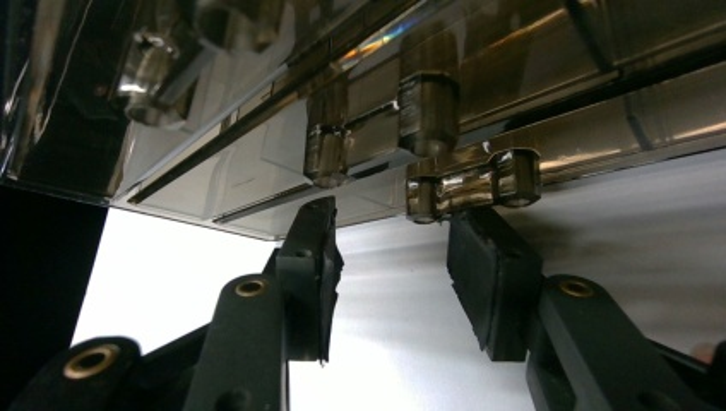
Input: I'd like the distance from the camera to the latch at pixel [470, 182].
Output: 0.079 m
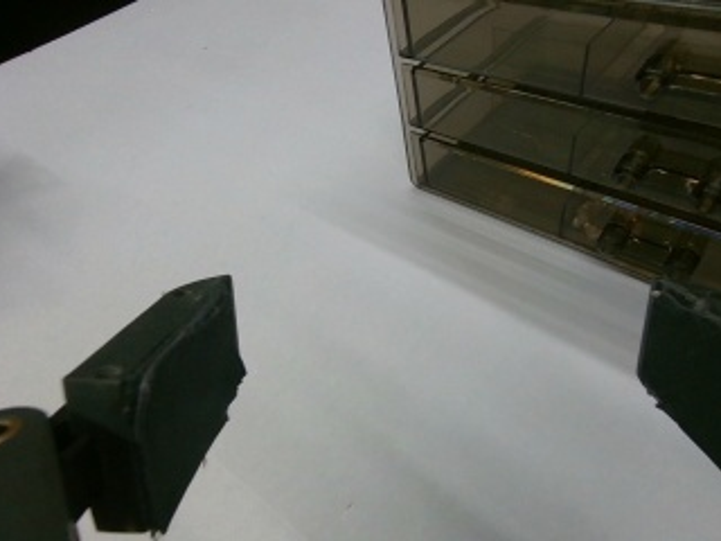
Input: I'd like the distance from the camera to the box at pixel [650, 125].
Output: 0.149 m
